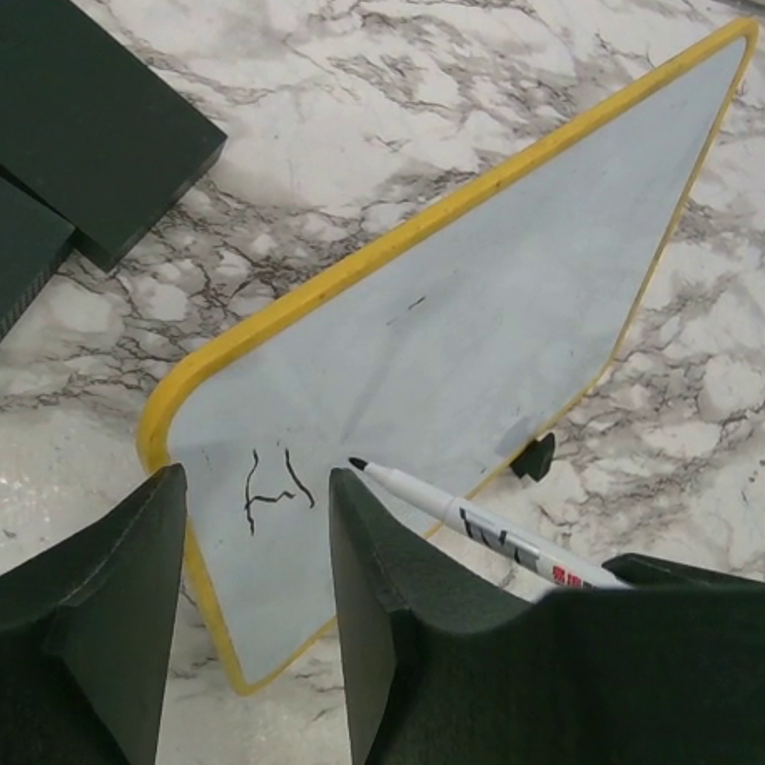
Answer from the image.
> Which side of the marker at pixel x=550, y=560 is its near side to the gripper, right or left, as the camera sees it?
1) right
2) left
2
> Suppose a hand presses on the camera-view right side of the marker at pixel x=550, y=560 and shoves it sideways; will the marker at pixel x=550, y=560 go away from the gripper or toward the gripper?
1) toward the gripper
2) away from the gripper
1
